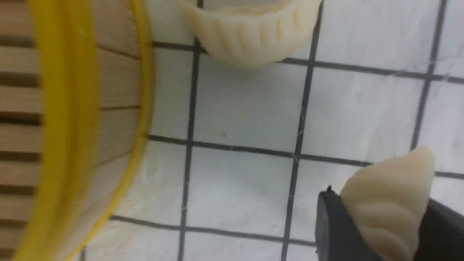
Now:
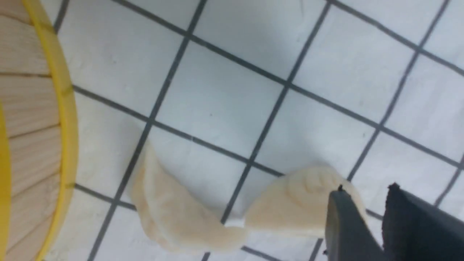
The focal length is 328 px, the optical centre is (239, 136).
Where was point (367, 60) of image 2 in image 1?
out of view
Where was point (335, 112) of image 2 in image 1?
out of view
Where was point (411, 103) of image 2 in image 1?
out of view
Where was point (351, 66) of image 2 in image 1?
out of view
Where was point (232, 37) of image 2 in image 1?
out of view
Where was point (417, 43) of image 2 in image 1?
out of view
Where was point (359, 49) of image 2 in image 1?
out of view
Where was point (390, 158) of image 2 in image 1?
out of view
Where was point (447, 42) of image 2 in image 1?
out of view
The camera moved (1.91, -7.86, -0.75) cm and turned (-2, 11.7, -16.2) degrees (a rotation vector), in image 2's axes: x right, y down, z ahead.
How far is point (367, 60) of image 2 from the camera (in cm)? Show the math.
Match in image 1: out of view, so can't triangulate
Depth ≈ 15.1 cm
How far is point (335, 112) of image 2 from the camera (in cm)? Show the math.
Match in image 1: out of view, so can't triangulate
Depth ≈ 15.3 cm
